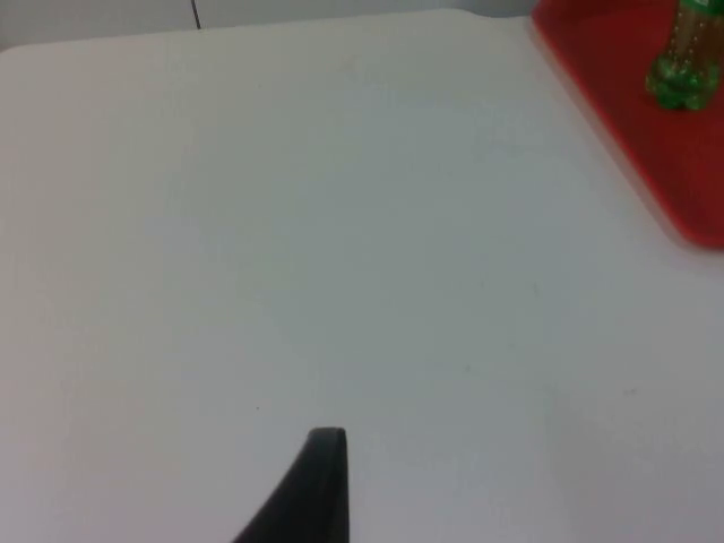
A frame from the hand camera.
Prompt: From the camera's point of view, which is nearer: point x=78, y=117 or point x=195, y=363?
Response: Point x=195, y=363 is nearer the lens.

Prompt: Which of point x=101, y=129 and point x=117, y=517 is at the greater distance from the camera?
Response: Point x=101, y=129 sits farther back.

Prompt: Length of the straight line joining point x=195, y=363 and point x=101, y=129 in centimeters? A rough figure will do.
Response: 27 cm

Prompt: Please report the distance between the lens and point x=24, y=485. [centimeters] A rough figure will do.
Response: It's about 40 cm away.

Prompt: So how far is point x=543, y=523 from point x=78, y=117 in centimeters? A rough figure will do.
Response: About 51 cm apart.

